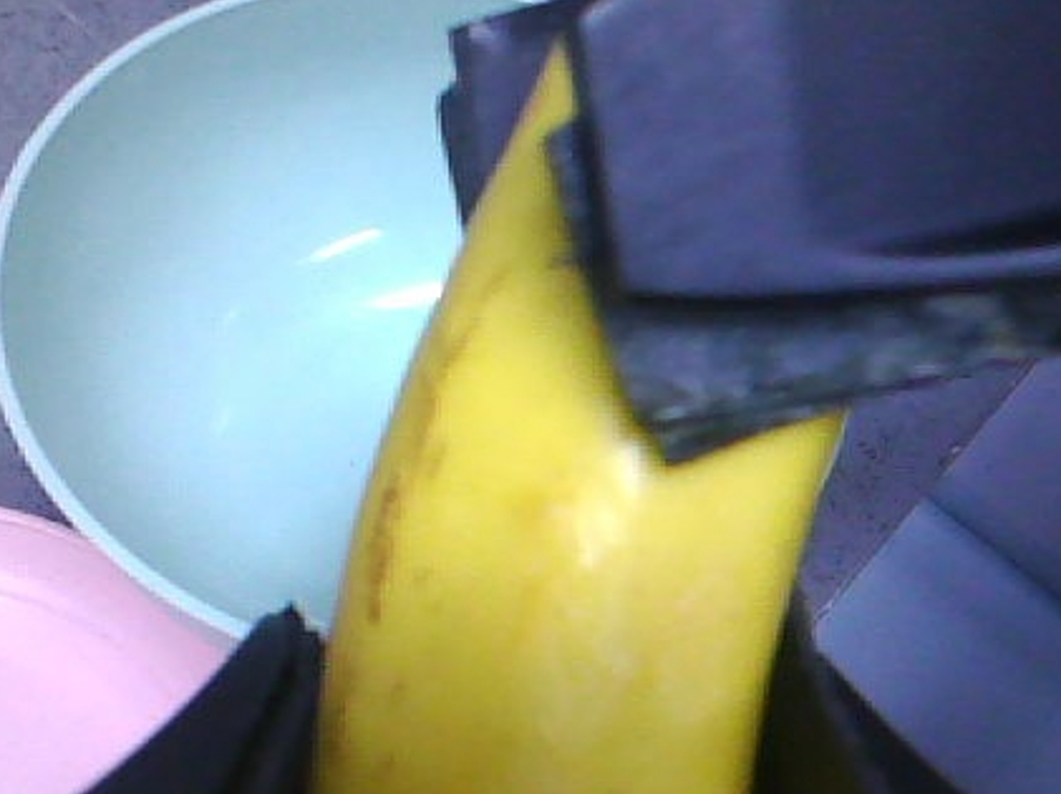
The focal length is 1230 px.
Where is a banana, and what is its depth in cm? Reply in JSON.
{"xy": [560, 618], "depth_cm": 9.3}
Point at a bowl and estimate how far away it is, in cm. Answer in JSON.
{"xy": [225, 240], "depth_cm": 34.9}
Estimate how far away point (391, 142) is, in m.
0.36
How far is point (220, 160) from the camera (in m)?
0.34
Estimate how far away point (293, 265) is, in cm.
36.6
